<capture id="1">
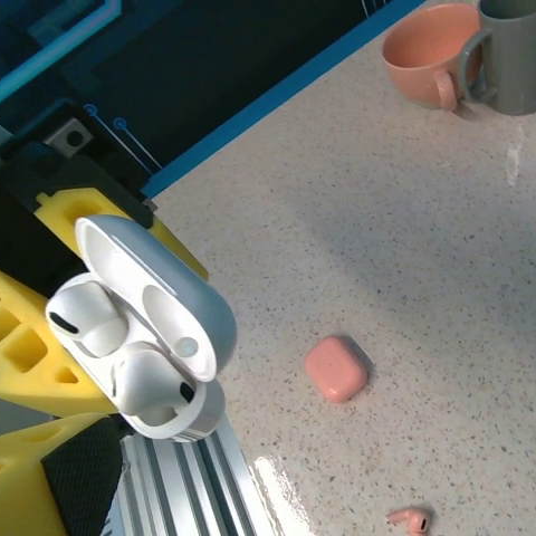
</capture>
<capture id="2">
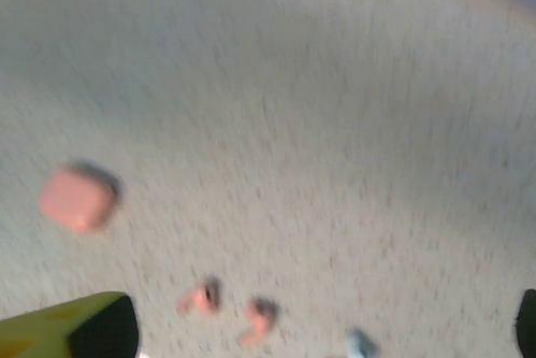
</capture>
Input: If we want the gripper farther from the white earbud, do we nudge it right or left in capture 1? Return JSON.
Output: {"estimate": "right"}
